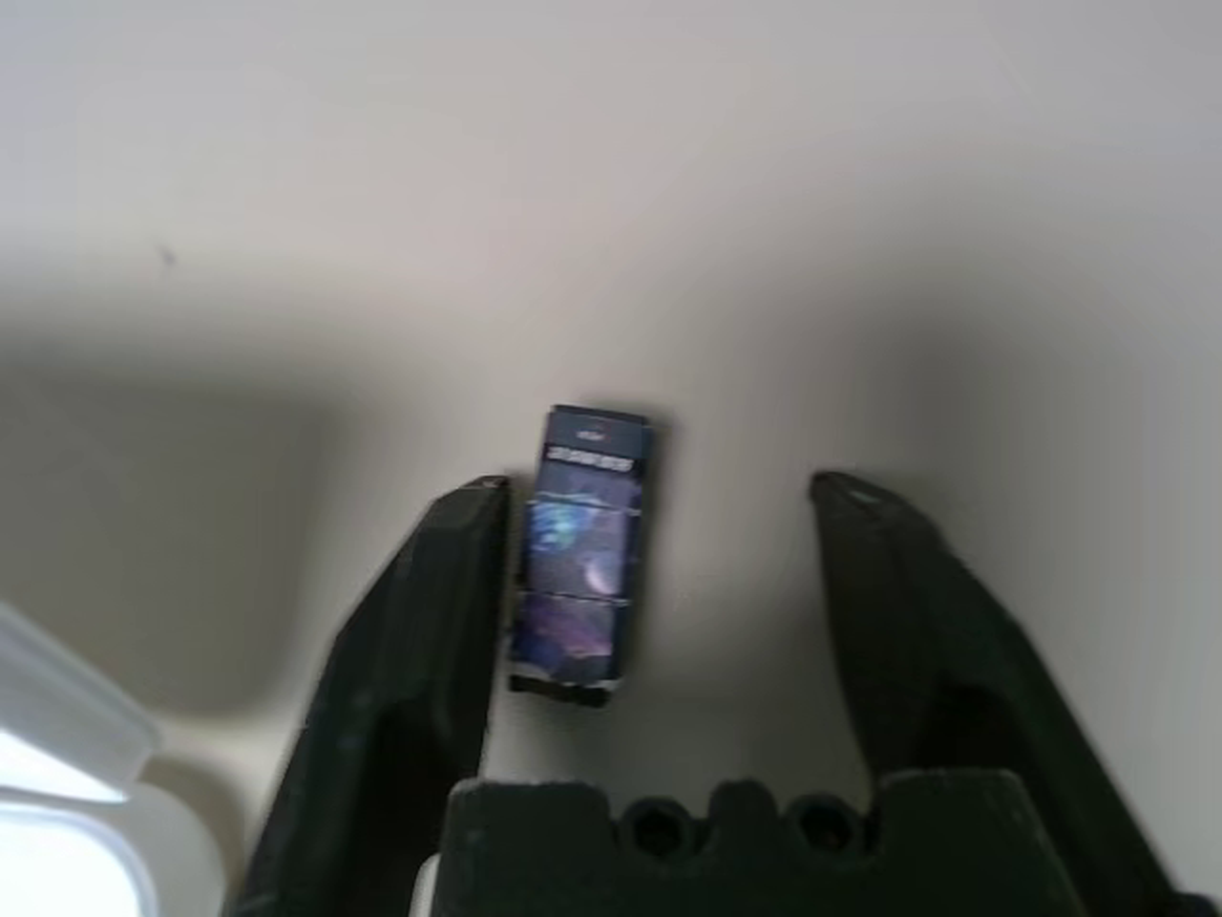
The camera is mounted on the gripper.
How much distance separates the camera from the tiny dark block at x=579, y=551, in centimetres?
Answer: 11.2 cm
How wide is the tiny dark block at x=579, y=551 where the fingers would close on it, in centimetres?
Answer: 1.8 cm
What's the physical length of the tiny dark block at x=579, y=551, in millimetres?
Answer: 42 mm
